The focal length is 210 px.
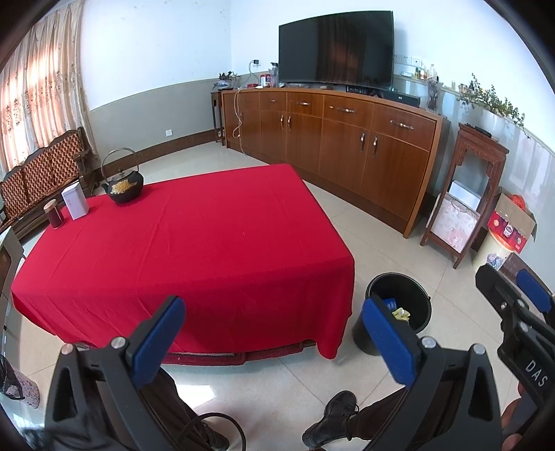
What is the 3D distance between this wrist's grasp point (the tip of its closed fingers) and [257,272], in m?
0.260

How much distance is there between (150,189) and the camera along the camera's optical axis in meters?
0.687

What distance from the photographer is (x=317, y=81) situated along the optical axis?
4.645 ft

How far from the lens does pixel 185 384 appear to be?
0.560 m

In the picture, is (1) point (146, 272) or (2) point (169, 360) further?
(2) point (169, 360)

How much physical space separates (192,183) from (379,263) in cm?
95.3

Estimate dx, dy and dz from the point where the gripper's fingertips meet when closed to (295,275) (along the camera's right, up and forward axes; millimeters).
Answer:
(45, -38, 262)

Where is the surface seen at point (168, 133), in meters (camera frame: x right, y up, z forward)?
(-1.411, 1.417, 2.417)

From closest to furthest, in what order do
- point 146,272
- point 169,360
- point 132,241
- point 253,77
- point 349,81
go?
point 146,272 < point 132,241 < point 169,360 < point 349,81 < point 253,77

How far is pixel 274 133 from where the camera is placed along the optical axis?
1.739 meters

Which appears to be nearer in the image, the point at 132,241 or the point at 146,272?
the point at 146,272

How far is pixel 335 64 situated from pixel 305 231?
5.194 ft

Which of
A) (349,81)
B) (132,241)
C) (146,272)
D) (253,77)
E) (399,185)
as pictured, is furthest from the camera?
(253,77)

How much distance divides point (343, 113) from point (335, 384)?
1425 mm

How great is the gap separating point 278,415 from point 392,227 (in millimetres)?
1227

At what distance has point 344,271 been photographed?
0.406 meters

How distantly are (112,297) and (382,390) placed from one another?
2.814ft

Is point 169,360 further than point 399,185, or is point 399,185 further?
point 399,185

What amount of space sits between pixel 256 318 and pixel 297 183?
1.404 ft

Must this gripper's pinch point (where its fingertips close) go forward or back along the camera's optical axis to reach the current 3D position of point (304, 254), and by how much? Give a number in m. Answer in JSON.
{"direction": "forward", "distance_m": 0.288}

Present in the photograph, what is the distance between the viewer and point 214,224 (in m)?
0.502

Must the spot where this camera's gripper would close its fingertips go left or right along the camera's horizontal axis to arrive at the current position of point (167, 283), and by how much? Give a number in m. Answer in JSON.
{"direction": "left", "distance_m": 0.200}

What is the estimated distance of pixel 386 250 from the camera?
1.067m

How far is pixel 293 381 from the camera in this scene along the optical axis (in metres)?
0.588

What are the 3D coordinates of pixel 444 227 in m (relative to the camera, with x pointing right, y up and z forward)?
(1.011, 0.053, 0.931)

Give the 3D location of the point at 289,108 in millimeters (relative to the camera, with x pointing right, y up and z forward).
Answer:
(144, 1019, 1461)

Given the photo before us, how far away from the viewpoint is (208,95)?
7.929 ft
